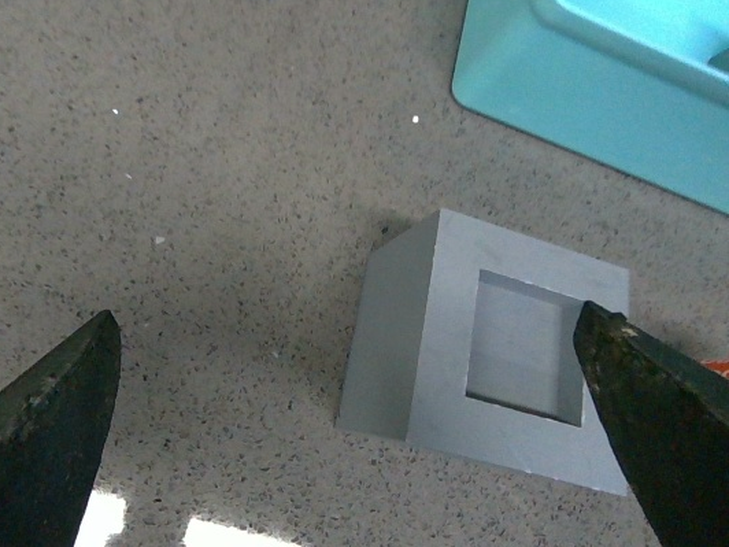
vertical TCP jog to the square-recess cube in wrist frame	Down: 8 cm.
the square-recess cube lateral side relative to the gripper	Right.
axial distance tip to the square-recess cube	7 cm.
